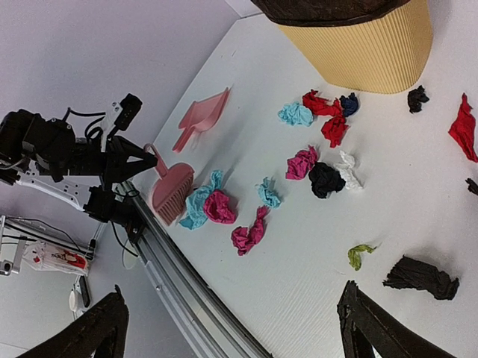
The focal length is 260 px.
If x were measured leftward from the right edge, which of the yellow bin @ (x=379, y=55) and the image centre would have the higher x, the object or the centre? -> the centre
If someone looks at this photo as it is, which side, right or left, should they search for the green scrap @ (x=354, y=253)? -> right
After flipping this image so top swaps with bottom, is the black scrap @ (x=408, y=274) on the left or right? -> right
